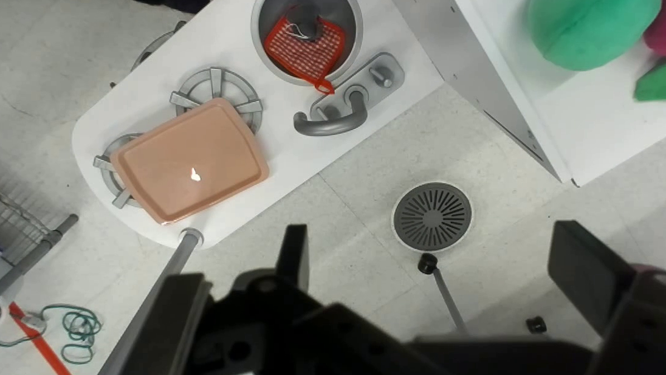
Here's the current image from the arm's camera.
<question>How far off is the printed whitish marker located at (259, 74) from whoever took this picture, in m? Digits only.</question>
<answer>not in this picture</answer>
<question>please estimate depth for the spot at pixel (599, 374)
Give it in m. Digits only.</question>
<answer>0.07</answer>
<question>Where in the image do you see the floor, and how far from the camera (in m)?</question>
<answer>(352, 259), 1.36 m</answer>
